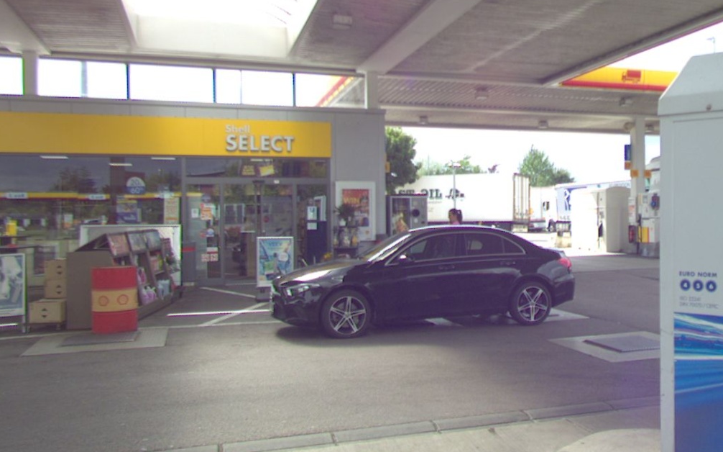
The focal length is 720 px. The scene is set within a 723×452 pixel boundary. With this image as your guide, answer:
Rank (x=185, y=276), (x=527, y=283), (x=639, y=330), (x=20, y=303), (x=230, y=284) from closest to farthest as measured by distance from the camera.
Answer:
1. (x=639, y=330)
2. (x=527, y=283)
3. (x=20, y=303)
4. (x=185, y=276)
5. (x=230, y=284)

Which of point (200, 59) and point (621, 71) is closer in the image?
point (200, 59)

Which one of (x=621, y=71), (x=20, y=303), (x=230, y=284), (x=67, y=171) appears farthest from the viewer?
(x=67, y=171)

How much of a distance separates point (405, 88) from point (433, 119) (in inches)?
254

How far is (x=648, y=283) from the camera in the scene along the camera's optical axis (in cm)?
1610

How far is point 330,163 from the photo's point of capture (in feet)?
56.6

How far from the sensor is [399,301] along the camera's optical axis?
9755 millimetres

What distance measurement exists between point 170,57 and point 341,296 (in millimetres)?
9206

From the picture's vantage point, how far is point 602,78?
19098 millimetres

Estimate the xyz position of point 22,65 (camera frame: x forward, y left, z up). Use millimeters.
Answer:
(15998, 6841, 3229)

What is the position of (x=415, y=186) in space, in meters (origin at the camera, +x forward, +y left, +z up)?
(46.68, -3.60, 2.46)

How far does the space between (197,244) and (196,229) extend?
32 centimetres

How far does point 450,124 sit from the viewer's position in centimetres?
2768

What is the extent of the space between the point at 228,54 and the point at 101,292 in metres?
7.27

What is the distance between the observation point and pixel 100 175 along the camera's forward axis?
24.2 m

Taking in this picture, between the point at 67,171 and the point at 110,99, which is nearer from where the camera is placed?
the point at 110,99

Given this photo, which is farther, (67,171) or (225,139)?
(67,171)

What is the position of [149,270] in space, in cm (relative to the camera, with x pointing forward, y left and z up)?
(1296, 353, -74)

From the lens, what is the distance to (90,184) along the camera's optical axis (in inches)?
944

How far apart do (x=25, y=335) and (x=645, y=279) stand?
1293 cm

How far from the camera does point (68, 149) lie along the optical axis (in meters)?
16.1

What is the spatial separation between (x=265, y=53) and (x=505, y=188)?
2893 cm

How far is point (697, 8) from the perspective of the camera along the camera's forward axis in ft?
10.7
